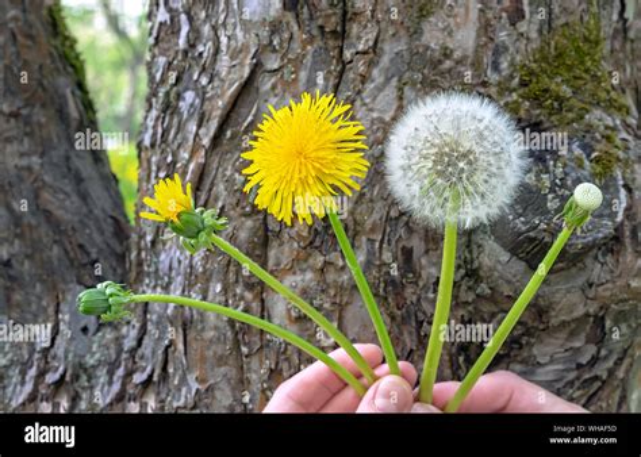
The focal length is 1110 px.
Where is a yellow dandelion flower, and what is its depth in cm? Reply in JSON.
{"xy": [304, 157], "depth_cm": 36.2}
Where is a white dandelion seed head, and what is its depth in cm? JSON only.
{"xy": [455, 160], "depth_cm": 36.0}
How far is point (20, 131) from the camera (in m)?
0.52
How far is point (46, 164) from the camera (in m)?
0.52
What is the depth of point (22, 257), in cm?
51.5
